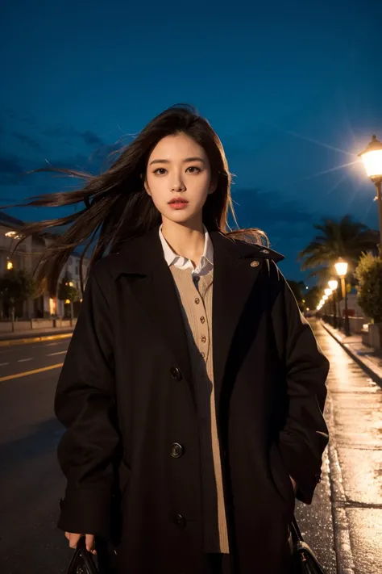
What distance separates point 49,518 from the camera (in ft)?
13.9

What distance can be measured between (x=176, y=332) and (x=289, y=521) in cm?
70

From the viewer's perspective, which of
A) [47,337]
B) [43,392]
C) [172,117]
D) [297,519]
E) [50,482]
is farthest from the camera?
[47,337]

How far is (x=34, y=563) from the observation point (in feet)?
11.3

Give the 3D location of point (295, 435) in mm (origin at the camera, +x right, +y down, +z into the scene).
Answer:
(343, 487, 1837)

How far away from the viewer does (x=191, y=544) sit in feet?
5.56

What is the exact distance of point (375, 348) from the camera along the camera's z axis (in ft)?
64.8

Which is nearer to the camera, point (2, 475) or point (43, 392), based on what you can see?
point (2, 475)

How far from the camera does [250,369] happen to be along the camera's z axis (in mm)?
1820

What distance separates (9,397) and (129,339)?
350 inches

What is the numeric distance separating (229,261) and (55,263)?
90cm

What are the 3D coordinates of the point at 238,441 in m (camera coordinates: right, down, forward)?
(0.15, 0.48, 1.76)

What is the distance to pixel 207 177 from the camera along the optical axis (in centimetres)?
215

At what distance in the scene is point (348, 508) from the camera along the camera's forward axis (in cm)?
442

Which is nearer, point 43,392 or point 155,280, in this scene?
point 155,280

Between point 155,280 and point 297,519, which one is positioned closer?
point 155,280

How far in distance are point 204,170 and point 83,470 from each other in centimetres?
116

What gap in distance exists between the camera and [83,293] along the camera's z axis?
211 centimetres

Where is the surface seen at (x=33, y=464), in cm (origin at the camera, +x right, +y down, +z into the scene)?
(-162, 183, 575)

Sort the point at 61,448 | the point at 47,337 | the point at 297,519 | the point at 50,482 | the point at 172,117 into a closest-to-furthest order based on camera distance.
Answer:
the point at 61,448
the point at 172,117
the point at 297,519
the point at 50,482
the point at 47,337

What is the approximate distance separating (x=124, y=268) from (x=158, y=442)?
61 centimetres

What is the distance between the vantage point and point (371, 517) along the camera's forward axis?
164 inches

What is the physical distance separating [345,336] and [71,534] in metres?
30.3
